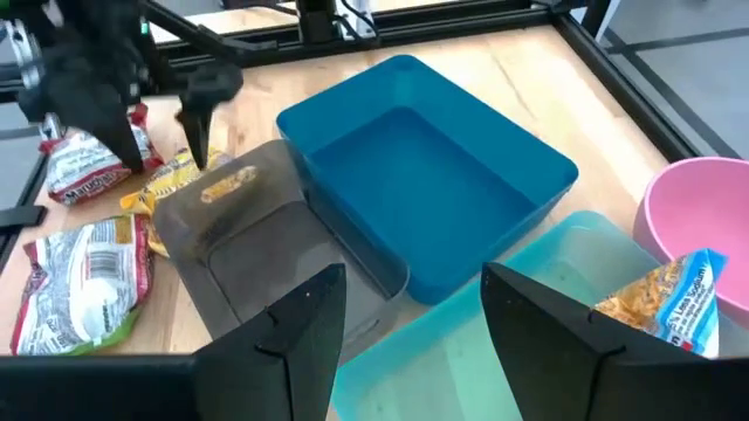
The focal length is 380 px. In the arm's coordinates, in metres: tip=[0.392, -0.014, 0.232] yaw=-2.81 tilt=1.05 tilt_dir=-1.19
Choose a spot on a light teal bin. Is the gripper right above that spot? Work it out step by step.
Light teal bin: at (427, 375)
Going straight down, the gripper lands: below the image
Offset right in the image ≈ 0.012 m
Offset up in the image ≈ 0.036 m
Image right, in the arm's axes = (cos(yaw), sin(yaw)) = (cos(-2.81), sin(-2.81)) = (-0.946, -0.326)
Image up, in the arm's axes = (-sin(yaw), cos(yaw)) = (0.326, -0.946)
Move = offset right × image right + offset up × image up = 0.012 × (-0.946, -0.326) + 0.036 × (0.326, -0.946) = (0.000, -0.038) m
Target = tip + move = (0.392, -0.014) + (0.000, -0.038) = (0.392, -0.052) m
Distance to move = √(0.000² + (-0.038)²) = 0.038 m
Lined up (within 0.02 m)? 0.038 ≥ 0.02, so no
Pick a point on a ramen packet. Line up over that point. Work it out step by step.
Ramen packet: at (178, 173)
Going straight down, the gripper lands: below the image
Offset right in the image ≈ -0.225 m
Offset up in the image ≈ 0.216 m
Image right, in the arm's axes = (cos(yaw), sin(yaw)) = (cos(-2.81), sin(-2.81)) = (-0.946, -0.326)
Image up, in the arm's axes = (-sin(yaw), cos(yaw)) = (0.326, -0.946)
Move = offset right × image right + offset up × image up = -0.225 × (-0.946, -0.326) + 0.216 × (0.326, -0.946) = (0.283, -0.131) m
Target = tip + move = (0.392, -0.014) + (0.283, -0.131) = (0.675, -0.145) m
Distance to move = √(0.283² + (-0.131)²) = 0.312 m
Lined up already (within 0.02 m)? 0.312 ≥ 0.02, so no
